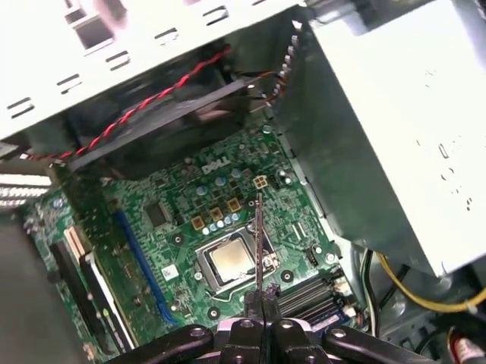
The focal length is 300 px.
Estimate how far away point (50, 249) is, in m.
0.266
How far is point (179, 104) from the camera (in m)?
0.137
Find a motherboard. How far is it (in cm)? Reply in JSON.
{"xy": [147, 257], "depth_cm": 27.6}
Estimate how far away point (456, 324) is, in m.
0.255
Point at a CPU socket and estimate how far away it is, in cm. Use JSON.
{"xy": [225, 259], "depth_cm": 27.1}
